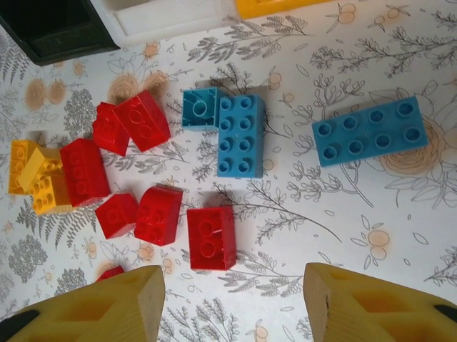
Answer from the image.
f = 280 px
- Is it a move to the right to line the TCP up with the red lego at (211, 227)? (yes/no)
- no
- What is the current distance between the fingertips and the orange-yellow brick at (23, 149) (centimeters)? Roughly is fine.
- I'd put it at 33 centimeters.
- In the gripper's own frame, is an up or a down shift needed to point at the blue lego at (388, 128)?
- The gripper should go up.
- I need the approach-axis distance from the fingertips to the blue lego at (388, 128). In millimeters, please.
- The blue lego at (388, 128) is 96 millimeters ahead.
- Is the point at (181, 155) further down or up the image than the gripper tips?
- The point at (181, 155) is further up in the image.
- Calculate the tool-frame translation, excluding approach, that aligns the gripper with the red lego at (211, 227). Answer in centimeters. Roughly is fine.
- Move 2 centimeters left and 6 centimeters down.
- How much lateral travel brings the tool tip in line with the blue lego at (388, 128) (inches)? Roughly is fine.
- 4 inches right, approximately.
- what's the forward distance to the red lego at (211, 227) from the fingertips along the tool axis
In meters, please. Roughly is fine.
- About 0.11 meters, forward only.
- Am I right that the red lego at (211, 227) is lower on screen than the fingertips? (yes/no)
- No.
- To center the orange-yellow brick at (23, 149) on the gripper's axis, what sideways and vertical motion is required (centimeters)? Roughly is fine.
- Shift 24 centimeters left and 4 centimeters down.
